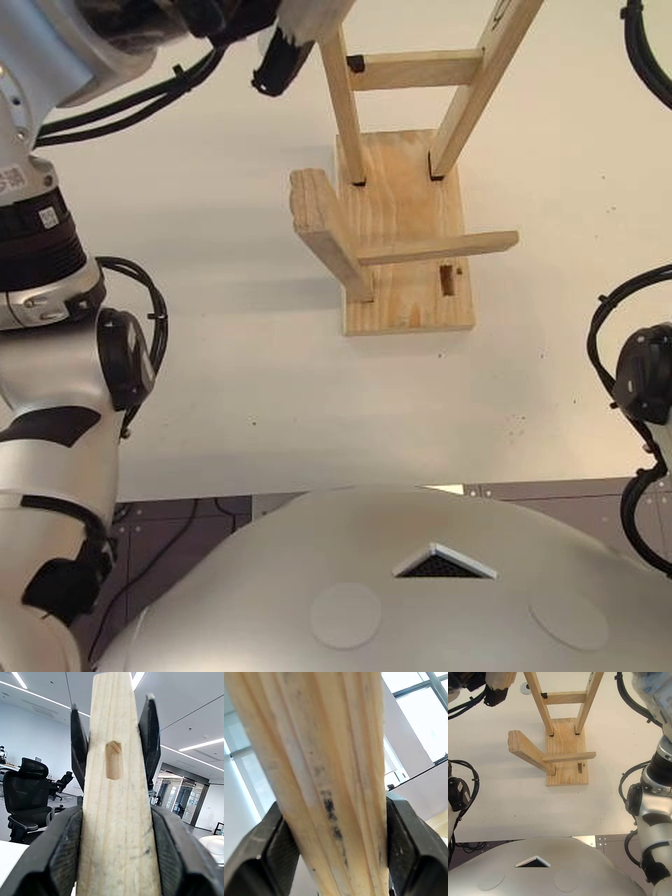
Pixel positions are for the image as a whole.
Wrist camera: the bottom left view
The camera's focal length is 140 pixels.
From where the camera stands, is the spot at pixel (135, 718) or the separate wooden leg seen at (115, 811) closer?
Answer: The separate wooden leg seen at (115, 811).
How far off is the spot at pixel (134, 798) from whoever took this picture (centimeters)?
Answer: Around 8.0 centimeters.
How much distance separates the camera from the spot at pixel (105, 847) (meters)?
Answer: Around 0.069 meters.
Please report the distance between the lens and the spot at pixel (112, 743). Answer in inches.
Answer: Around 3.9 inches.
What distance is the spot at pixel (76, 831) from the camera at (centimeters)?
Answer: Around 7.1 centimeters.
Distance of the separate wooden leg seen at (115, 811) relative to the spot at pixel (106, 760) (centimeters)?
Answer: Around 3.5 centimeters.
